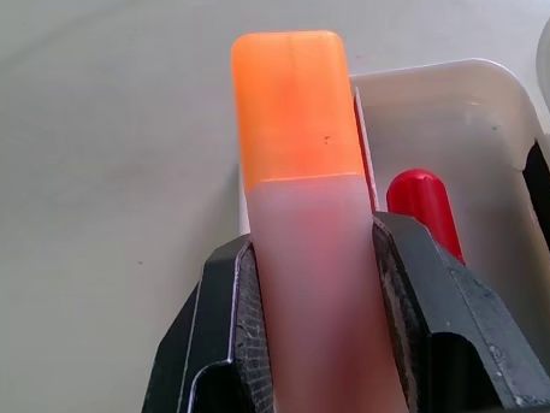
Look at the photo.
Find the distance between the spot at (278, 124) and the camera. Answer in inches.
3.9
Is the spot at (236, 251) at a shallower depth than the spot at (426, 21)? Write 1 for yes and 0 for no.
1
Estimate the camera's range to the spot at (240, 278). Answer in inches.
3.2
